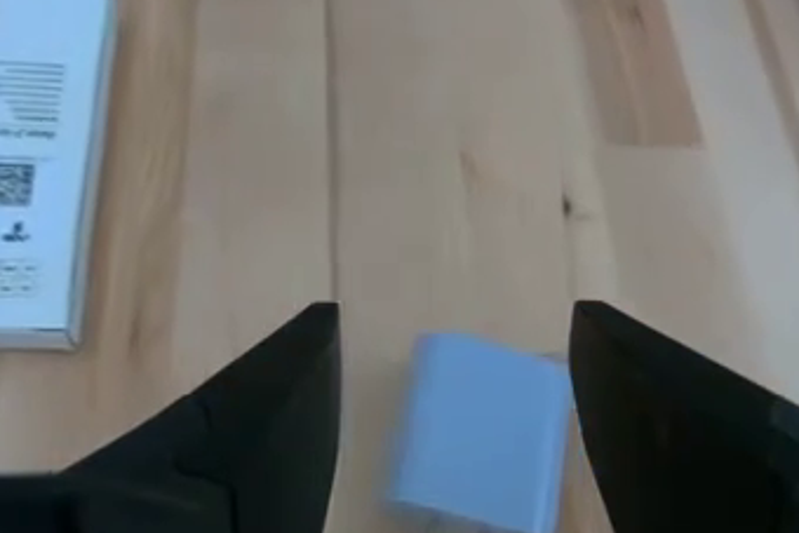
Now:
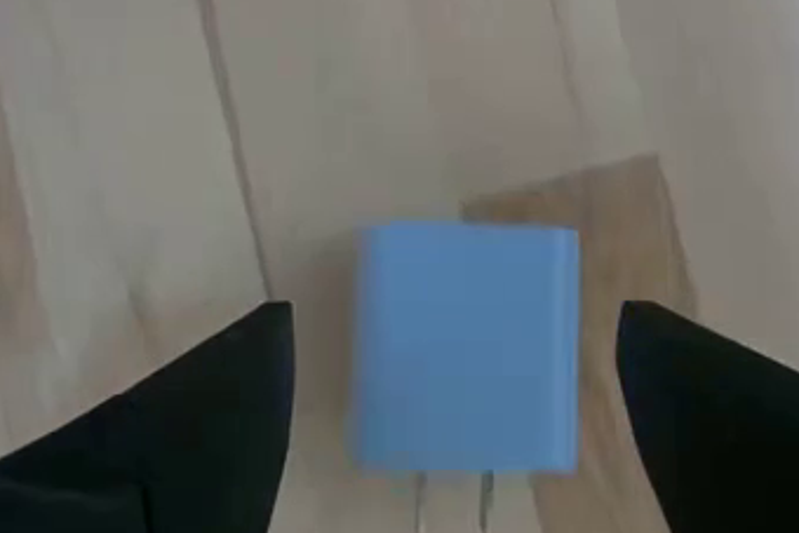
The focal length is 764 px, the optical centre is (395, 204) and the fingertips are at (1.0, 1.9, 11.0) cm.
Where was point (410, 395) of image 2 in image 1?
[440, 450]
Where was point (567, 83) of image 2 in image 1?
[572, 290]
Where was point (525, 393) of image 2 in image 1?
[521, 468]
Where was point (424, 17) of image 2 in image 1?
[479, 226]
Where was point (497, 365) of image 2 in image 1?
[503, 444]
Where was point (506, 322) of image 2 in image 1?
[513, 416]
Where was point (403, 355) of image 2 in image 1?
[440, 422]
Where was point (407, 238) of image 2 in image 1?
[455, 344]
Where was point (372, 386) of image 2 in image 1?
[416, 439]
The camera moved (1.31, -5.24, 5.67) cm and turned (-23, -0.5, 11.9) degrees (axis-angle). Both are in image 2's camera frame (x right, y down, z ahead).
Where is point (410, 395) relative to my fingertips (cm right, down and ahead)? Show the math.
Same point in image 1: (440, 450)
Lens distortion: small
With the camera's turn undone = (440, 450) rotated by (23, 0.5, -11.9) degrees = (461, 123)
Parallax in y = 123 - 395 = -272 px
Pixels from centre = 123 - 204 = -81 px
Depth = (focal length * move down - pixels from centre * move ahead) / parallax = (764 * (-5.24) - (-81) * 5.67) / (-272) = (-4003.36 - (-459.27)) / (-272) = -3544.09 / (-272) = 13.0 cm
Right of the camera = (x - centre x) * depth / focal length = (410 - 395) * 13.0 / 764 = 0.3 cm
Down from the camera = (y - centre y) * depth / focal length = (395 - 204) * 13.0 / 764 = 3.2 cm
Offset = (right, down, depth) - fingertips = (0.3, 3.2, 13.0) - (1.0, 1.9, 11.0) = (-0.7, 1.3, 2.0) cm
Between the fingers? no
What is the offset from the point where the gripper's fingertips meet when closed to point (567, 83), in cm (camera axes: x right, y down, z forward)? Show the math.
Same point in image 1: (572, 290)
Lens distortion: small
With the camera's turn undone = (572, 290) rotated by (23, 0.5, -11.9) degrees = (569, -63)
Parallax in y = -63 - 83 = -146 px
Pixels from centre = -63 - 204 = -267 px
Depth = (focal length * move down - pixels from centre * move ahead) / parallax = (764 * (-5.24) - (-267) * 5.67) / (-146) = (-4003.36 - (-1513.89)) / (-146) = -2489.47 / (-146) = 17.1 cm
Right of the camera = (x - centre x) * depth / focal length = (567 - 395) * 17.1 / 764 = 3.8 cm
Down from the camera = (y - centre y) * depth / focal length = (83 - 204) * 17.1 / 764 = -2.7 cm
Offset = (right, down, depth) - fingertips = (3.8, -2.7, 17.1) - (1.0, 1.9, 11.0) = (2.8, -4.6, 6.1) cm
Between the fingers? no
